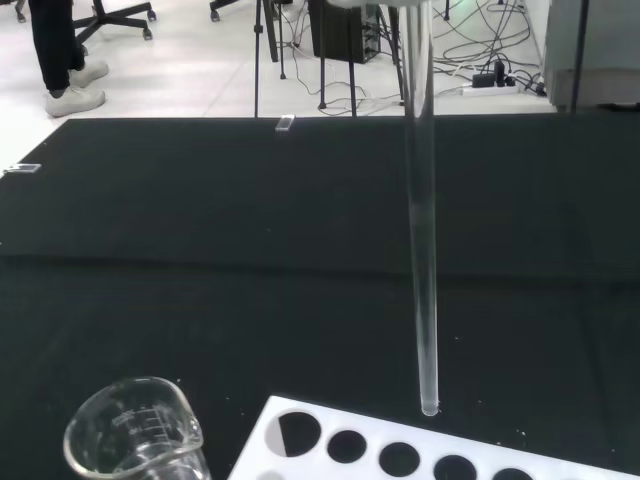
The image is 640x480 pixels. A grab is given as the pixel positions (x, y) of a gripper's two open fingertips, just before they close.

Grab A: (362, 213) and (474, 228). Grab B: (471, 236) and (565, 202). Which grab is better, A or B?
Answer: A

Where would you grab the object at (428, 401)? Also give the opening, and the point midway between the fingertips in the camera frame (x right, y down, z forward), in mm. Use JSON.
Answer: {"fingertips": [[363, 199], [485, 213]], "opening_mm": 56, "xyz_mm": [45, -16, 276]}

